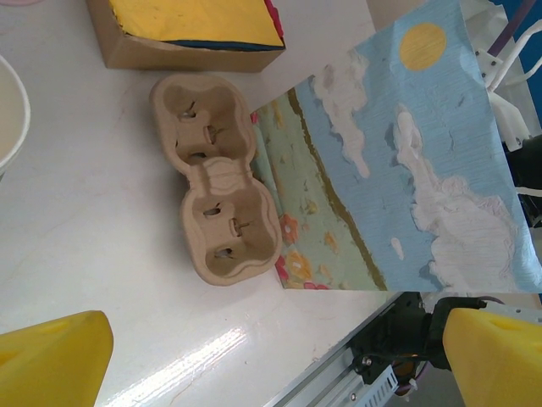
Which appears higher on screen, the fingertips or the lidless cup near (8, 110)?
the lidless cup near (8, 110)
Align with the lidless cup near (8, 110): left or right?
left
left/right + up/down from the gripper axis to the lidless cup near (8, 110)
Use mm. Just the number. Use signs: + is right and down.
[-144, -40]
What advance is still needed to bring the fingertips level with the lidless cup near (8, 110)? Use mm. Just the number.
111
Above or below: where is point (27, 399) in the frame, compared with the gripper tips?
below
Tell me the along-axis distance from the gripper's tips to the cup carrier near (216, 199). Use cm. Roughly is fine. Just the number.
24
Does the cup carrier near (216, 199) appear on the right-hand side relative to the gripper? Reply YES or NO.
NO
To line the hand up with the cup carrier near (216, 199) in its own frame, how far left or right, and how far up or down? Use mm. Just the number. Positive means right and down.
[-60, 73]
